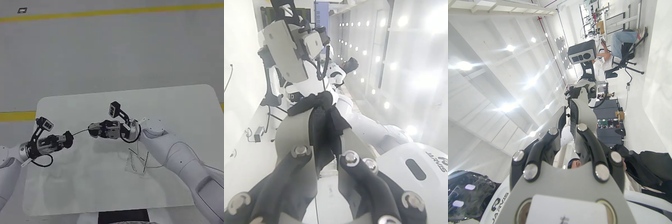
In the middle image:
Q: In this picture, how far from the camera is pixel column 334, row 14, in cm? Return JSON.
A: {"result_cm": 626.6}
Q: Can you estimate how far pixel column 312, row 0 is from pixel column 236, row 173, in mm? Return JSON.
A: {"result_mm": 5146}
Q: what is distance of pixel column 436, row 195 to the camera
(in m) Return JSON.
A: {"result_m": 0.386}
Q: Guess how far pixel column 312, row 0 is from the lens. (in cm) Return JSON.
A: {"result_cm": 511.6}
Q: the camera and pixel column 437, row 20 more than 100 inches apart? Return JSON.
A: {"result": true}
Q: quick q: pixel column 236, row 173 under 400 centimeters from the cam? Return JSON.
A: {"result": true}
